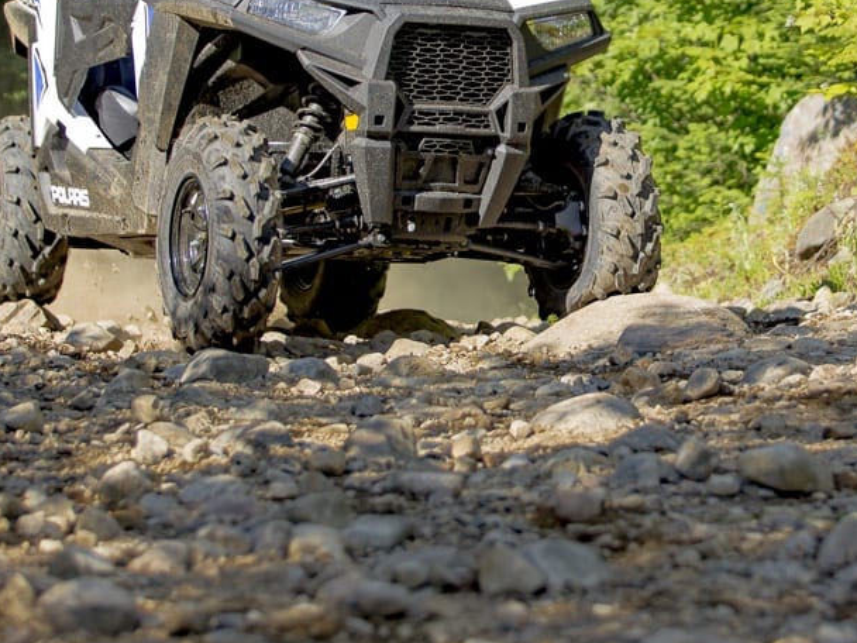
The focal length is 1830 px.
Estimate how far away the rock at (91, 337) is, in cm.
808.6
